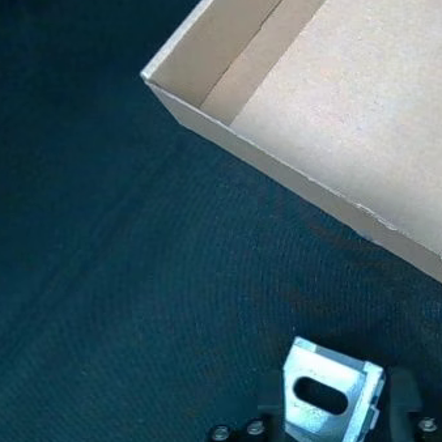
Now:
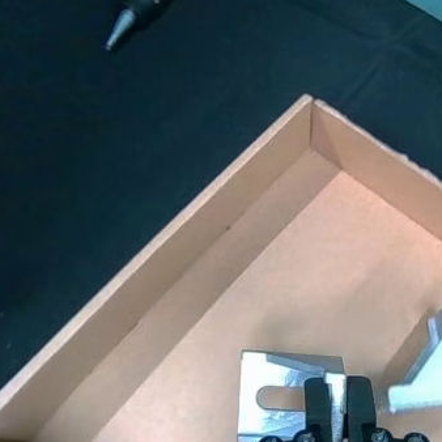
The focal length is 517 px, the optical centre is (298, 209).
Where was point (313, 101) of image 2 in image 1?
out of view
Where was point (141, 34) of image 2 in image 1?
out of view
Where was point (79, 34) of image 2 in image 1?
out of view
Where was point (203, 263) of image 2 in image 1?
out of view
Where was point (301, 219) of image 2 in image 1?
out of view
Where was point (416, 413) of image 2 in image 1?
out of view
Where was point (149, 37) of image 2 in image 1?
out of view
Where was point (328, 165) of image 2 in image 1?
out of view
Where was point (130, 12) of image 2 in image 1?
out of view
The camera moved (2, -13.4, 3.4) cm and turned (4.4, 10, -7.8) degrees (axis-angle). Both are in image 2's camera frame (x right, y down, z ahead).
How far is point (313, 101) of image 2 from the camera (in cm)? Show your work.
In image 1: out of view, so can't triangulate
Depth ~ 25.1 cm
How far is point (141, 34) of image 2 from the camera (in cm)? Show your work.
In image 1: out of view, so can't triangulate
Depth ~ 31.6 cm
